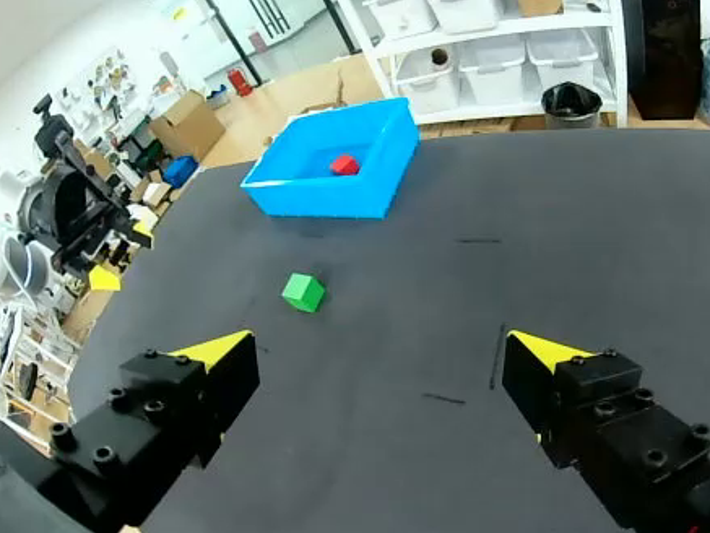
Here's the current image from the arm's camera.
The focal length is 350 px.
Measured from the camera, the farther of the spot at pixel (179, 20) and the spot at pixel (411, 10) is the spot at pixel (179, 20).
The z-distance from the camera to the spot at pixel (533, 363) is 9 cm.
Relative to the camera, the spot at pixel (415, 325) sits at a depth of 31 cm.
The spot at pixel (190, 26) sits 330 cm from the camera.
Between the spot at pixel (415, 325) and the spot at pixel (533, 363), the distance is 23 cm.
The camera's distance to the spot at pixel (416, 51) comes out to 143 cm.
